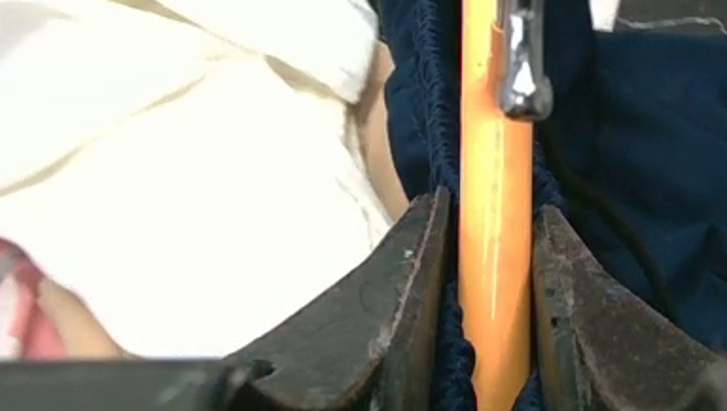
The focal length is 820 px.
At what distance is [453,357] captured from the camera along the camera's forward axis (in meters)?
0.116

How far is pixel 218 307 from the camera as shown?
429mm

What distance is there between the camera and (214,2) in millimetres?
488

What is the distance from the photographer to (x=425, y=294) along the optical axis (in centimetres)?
10.0

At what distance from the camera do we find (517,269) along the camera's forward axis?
117mm

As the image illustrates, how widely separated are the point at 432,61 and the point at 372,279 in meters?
0.059

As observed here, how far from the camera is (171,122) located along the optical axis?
1.579 ft

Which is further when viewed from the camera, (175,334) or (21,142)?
(21,142)

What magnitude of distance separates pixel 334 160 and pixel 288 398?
413 millimetres

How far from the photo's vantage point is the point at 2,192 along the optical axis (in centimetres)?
49.0

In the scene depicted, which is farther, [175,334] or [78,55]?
[78,55]

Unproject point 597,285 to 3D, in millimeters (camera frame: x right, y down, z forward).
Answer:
(28, 10, 97)

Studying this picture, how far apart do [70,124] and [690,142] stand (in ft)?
1.137

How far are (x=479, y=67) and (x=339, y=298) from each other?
4.4cm

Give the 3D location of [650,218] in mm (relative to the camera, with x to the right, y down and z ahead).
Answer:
(161, 8, 445)

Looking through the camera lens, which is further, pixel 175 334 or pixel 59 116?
pixel 59 116

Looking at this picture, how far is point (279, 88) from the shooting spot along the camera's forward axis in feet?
1.574

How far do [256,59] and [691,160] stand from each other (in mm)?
258

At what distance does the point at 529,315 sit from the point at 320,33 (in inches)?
16.22

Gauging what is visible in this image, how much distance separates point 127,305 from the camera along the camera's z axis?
438 millimetres

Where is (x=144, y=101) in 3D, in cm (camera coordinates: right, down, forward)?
(-12.0, -6.0, 48.2)
